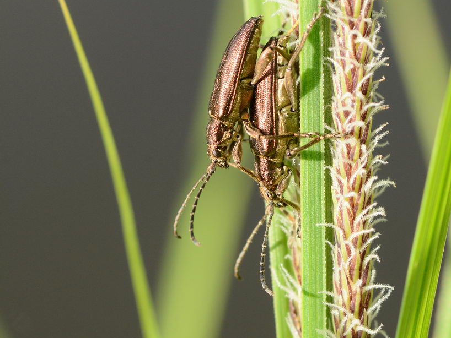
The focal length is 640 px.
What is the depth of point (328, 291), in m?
0.024
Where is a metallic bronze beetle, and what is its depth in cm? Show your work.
Pixel: (229, 108)
Endpoints: (193, 242), (254, 16)
Size in the image = sqrt((254 - 193)^2 + (242 - 16)^2) = 234 px
Actual size ≈ 1.4 cm
Depth = focal length * actual size / size in the image = 640 * 1.4 / 234 = 3.8 cm
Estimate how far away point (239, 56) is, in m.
0.034
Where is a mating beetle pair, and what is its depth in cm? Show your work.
Pixel: (259, 118)
Endpoints: (236, 275), (262, 18)
Size in the image = sqrt((262 - 236)^2 + (275 - 18)^2) = 258 px
Actual size ≈ 1.4 cm
Depth = focal length * actual size / size in the image = 640 * 1.4 / 258 = 3.5 cm
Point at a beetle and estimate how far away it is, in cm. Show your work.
Pixel: (275, 131)
Endpoints: (264, 288), (285, 34)
Size in the image = sqrt((285 - 264)^2 + (288 - 34)^2) = 255 px
Actual size ≈ 1.3 cm
Depth = focal length * actual size / size in the image = 640 * 1.3 / 255 = 3.3 cm
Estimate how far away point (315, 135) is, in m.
0.025
